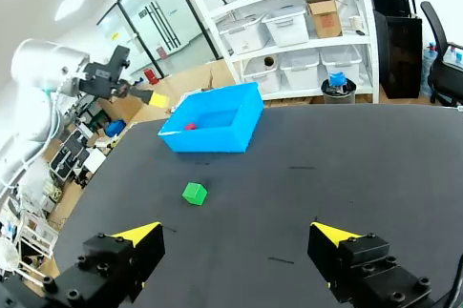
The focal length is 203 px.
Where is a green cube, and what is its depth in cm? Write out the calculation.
Pixel: (196, 193)
Edge pixels: (184, 188), (205, 199)
Apparent size = sqrt((205 - 184)**2 + (199 - 188)**2) = 24 px
Physical size ~ 4.5 cm
Depth = focal length * physical size / apparent size = 203 * 4.5 / 24 = 38.1 cm
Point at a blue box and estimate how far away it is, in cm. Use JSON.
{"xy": [210, 122], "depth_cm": 54.4}
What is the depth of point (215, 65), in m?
3.140
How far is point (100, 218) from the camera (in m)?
0.448
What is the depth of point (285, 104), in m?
1.656
